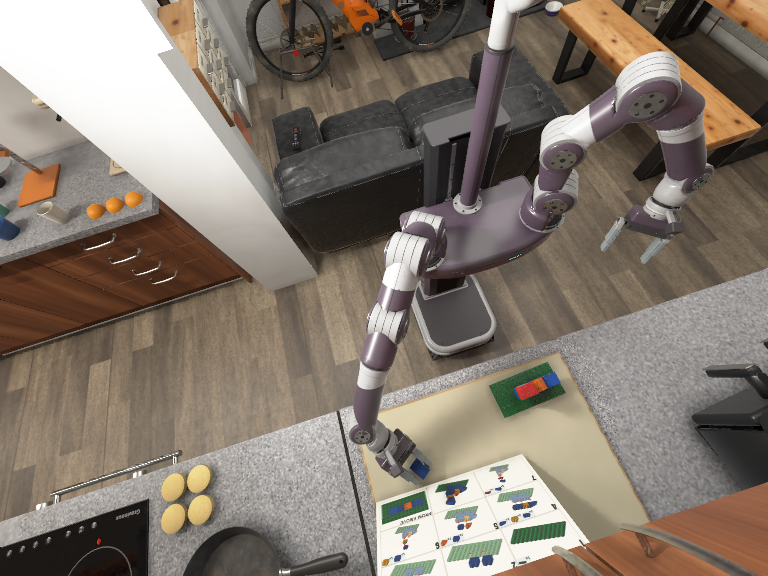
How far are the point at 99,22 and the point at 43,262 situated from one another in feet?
4.424

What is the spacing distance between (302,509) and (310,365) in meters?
1.117

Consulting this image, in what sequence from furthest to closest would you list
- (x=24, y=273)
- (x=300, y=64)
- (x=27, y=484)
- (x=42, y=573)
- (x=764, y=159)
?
(x=300, y=64)
(x=764, y=159)
(x=27, y=484)
(x=24, y=273)
(x=42, y=573)

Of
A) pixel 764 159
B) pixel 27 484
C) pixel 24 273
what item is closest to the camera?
pixel 24 273

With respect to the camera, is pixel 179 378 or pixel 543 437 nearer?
pixel 543 437

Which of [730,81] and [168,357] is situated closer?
[168,357]

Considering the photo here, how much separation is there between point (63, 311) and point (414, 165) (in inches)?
90.02

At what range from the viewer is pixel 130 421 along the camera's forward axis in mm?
1952

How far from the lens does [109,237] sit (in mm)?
1518

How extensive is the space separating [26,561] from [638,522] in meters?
1.686

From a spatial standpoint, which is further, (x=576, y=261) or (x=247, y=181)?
(x=576, y=261)

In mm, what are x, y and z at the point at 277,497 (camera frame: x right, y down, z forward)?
(-307, 603, 891)

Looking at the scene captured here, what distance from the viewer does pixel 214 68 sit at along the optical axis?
132.9 centimetres

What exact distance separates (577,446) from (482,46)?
3499 millimetres

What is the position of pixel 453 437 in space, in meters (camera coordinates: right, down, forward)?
(0.199, 0.429, 0.888)

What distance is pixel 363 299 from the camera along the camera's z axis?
6.855 ft

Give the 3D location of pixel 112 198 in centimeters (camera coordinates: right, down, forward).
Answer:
(-123.4, -40.7, 140.7)

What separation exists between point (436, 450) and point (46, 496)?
8.129 feet

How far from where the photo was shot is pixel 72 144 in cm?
164.0

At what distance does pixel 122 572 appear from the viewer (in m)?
0.859

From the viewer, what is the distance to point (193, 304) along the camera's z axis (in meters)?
2.230

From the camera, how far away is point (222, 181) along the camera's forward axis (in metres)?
1.287

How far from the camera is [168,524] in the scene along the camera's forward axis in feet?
2.883
